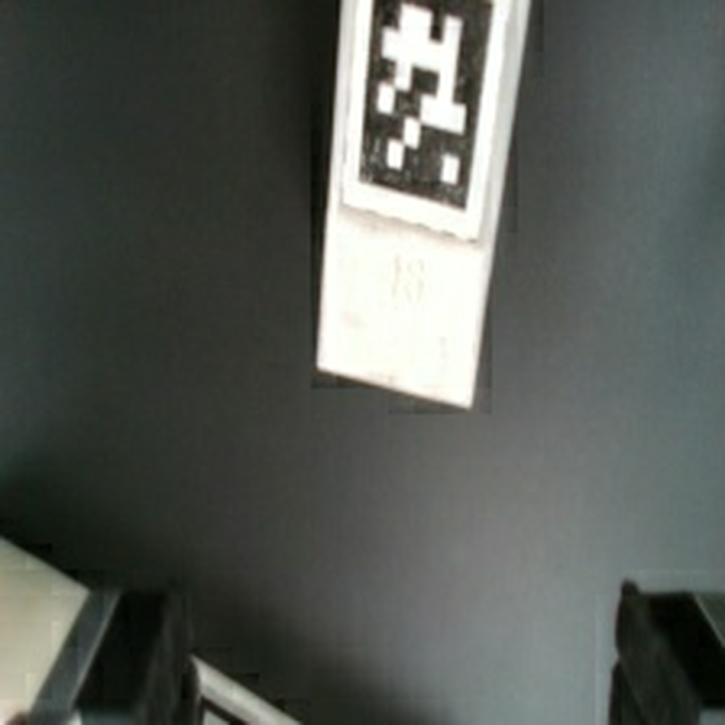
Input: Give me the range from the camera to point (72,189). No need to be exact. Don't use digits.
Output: Twelve centimetres.
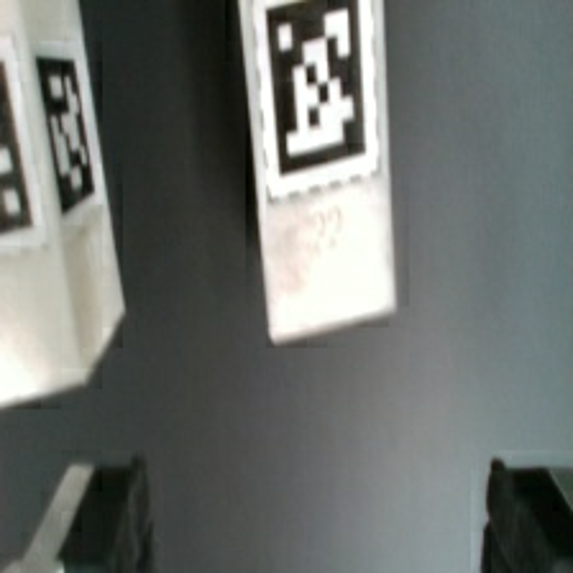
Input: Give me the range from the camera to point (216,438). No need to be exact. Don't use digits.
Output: Thirteen centimetres.
